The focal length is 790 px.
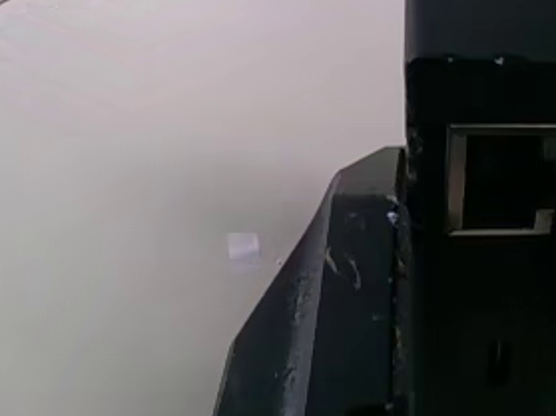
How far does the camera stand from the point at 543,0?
0.244 feet

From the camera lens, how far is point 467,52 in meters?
0.069

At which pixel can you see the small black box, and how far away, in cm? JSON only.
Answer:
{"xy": [499, 150], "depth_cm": 7.4}

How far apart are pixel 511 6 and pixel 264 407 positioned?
0.143 ft

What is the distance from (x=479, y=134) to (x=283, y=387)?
0.096ft

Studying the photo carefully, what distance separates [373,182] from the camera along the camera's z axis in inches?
3.24

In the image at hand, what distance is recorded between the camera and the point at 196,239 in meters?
0.138

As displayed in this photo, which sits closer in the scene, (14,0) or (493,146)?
(493,146)

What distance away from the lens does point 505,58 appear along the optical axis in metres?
0.069

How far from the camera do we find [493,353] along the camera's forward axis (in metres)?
0.088

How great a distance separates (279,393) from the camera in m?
0.065

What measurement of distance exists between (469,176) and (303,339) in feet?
0.078

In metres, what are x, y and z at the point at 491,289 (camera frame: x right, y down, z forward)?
(0.023, 0.009, 0.084)

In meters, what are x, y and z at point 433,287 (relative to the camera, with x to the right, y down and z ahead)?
(0.017, 0.009, 0.084)

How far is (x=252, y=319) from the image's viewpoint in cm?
7.0
